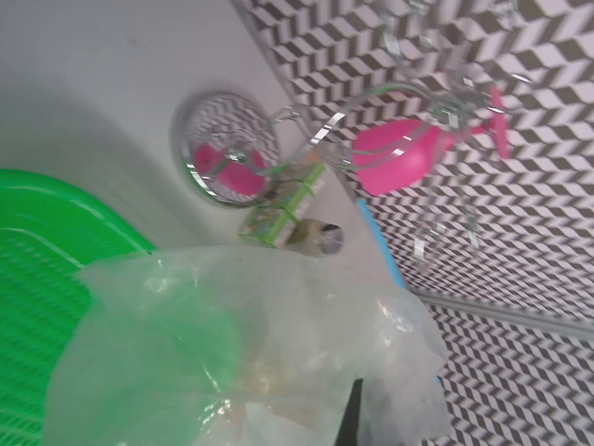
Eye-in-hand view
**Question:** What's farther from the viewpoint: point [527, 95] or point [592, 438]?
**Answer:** That's point [592, 438].

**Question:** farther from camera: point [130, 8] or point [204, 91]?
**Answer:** Point [204, 91] sits farther back.

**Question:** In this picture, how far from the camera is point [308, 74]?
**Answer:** Point [308, 74] sits about 46.0 cm away.

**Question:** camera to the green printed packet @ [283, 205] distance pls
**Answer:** 42.0 cm or so.

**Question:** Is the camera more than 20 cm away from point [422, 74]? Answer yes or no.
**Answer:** Yes.

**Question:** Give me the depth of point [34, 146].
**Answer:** I'd estimate 31.2 cm.

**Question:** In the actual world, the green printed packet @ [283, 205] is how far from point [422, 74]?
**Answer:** Just about 26.0 cm.

